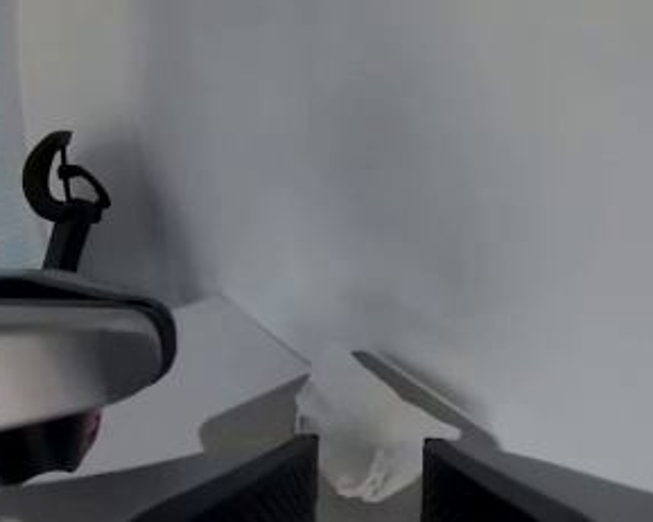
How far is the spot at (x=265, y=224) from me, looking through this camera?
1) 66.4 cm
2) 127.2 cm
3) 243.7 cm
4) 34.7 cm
4
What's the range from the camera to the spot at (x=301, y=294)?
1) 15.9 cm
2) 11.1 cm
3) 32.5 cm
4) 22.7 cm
3
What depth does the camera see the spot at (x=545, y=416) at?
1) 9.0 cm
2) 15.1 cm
2
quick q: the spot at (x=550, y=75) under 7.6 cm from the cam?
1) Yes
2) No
2
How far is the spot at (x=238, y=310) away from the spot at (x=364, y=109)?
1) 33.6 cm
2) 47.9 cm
1
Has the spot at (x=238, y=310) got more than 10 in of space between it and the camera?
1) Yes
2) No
1
